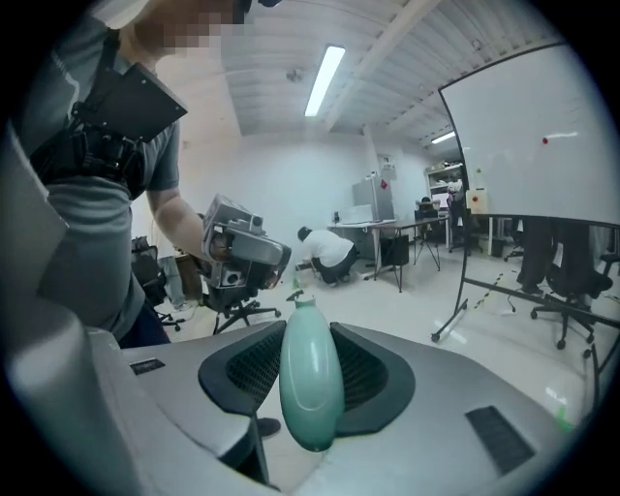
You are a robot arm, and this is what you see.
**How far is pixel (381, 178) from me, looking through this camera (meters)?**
2.475

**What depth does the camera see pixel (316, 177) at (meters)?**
2.810

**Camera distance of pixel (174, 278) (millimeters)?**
1698

